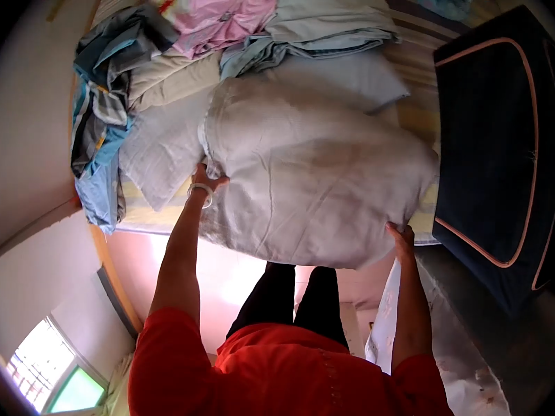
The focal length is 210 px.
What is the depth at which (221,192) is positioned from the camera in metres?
0.553

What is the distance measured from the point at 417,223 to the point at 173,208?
0.776 m

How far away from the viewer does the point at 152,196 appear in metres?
0.560

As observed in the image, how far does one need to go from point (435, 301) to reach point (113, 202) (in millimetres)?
1180

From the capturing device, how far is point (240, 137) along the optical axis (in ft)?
1.352

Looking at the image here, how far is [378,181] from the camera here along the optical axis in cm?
46.6

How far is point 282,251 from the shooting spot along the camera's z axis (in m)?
0.588

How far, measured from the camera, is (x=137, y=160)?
544mm

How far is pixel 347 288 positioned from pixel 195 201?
3.579ft

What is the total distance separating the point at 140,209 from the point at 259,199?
1.553ft

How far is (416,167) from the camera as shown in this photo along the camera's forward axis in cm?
44.1

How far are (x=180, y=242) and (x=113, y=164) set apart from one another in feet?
1.474

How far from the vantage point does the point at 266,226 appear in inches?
22.07

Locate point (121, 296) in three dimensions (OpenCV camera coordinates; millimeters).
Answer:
(-1437, 814, 1441)

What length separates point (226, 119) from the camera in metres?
0.378

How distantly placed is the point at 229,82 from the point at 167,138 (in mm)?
251

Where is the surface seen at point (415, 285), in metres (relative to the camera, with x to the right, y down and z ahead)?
(0.298, 0.172, 0.373)

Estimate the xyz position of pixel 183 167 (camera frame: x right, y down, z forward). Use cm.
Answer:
(-25.8, -10.8, 53.9)
